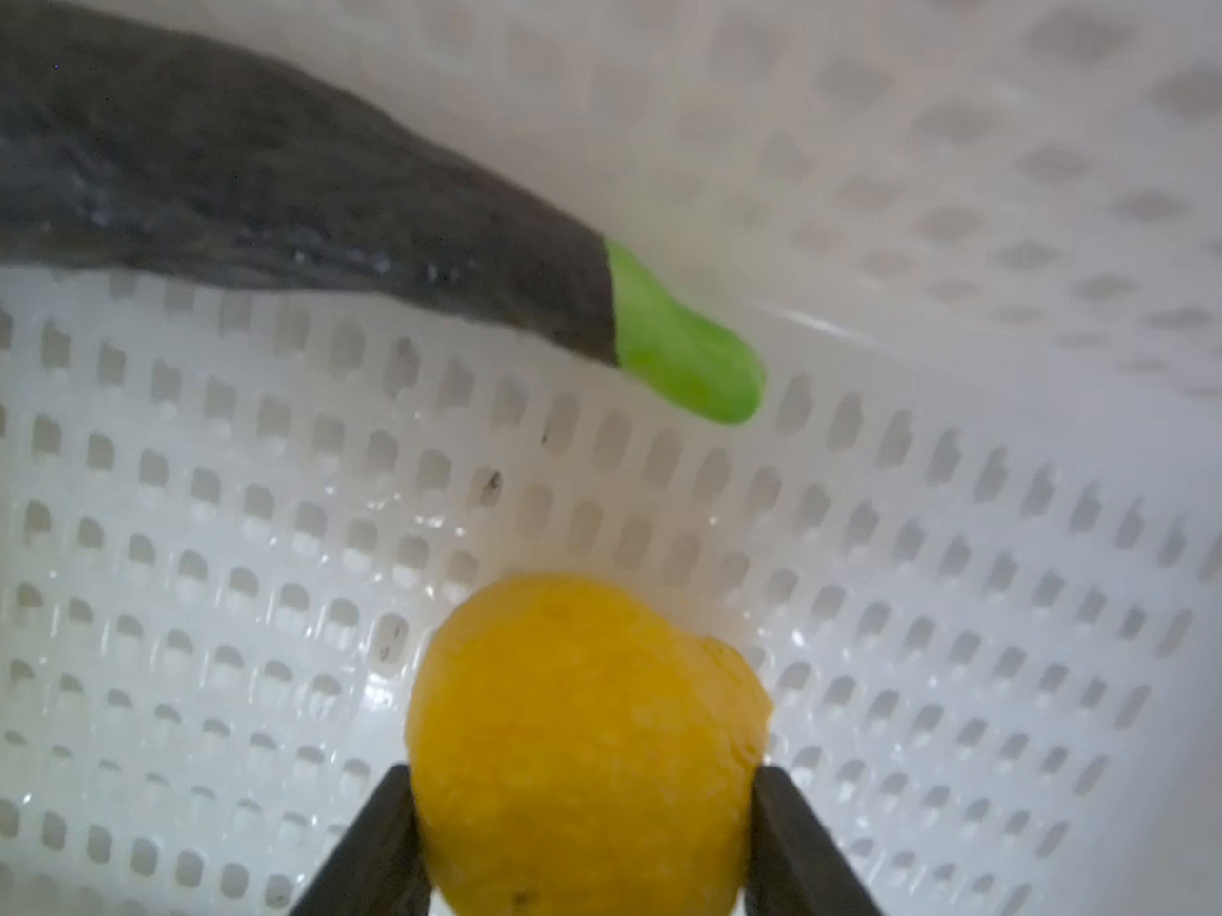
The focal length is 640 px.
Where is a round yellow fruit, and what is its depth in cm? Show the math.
Location: (586, 729)
Edges: (410, 765), (747, 819)
Span in pixels = √((747 - 410)² + (819 - 765)²) = 341 px
True span ≈ 4.5 cm
Distance from the camera = focal length · true span / span in pixels = 640 · 4.5 / 341 = 8.4 cm
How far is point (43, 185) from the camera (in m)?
0.073
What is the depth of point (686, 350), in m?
0.088
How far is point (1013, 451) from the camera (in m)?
0.112
